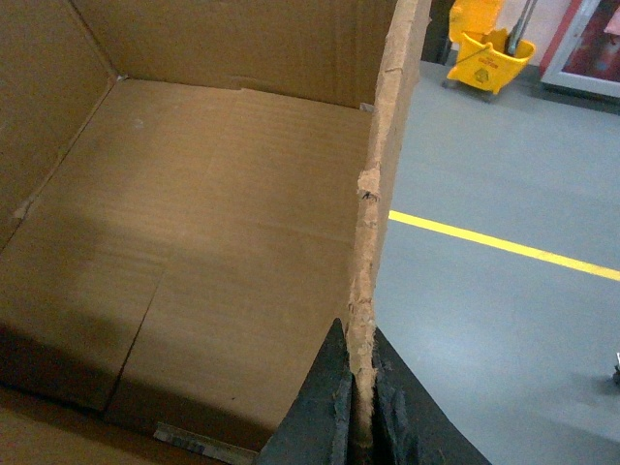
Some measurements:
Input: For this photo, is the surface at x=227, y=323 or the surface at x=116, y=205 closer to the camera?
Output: The surface at x=227, y=323.
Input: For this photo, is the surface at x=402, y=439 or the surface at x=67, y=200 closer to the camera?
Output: The surface at x=402, y=439.
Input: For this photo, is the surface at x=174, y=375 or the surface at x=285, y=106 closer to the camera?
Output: The surface at x=174, y=375.
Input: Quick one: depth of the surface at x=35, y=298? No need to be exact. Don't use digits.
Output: Twenty-nine centimetres.
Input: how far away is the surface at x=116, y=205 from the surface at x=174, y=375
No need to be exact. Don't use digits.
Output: Fifteen centimetres.
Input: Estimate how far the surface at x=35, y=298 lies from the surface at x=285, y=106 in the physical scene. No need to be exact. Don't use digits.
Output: Twenty-five centimetres.
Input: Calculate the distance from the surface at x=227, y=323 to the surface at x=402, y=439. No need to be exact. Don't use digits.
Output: Twenty-three centimetres.
